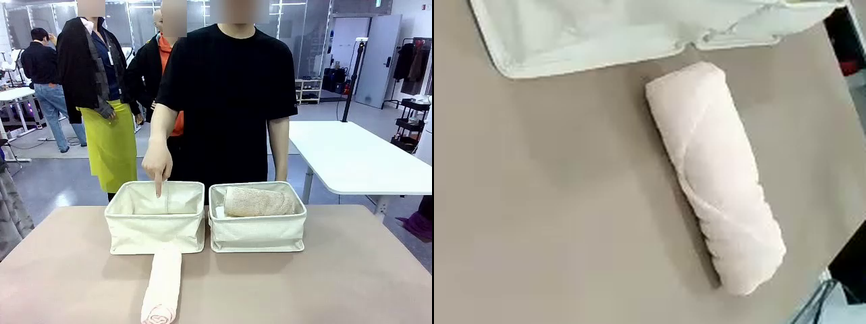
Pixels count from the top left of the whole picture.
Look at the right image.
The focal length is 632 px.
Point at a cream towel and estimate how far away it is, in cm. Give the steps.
Location: (715, 178)
Edge pixels: (678, 69), (761, 285)
Size in the image = √((761 − 678)² + (285 − 69)²) = 231 px
True size ≈ 20.9 cm
Depth = focal length × true size / size in the image = 632 × 20.9 / 231 = 57.2 cm
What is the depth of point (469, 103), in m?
0.39
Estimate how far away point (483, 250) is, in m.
0.38
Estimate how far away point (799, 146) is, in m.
0.88
